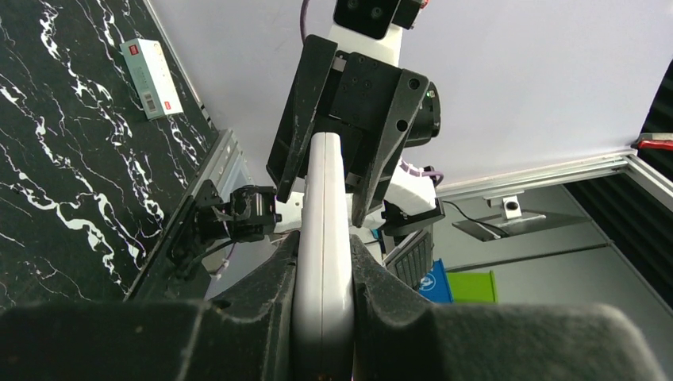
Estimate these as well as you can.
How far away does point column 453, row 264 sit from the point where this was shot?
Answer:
305.2 cm.
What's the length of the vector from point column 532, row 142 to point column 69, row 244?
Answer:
90.4 cm.
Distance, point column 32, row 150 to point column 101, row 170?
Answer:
8.3 cm.
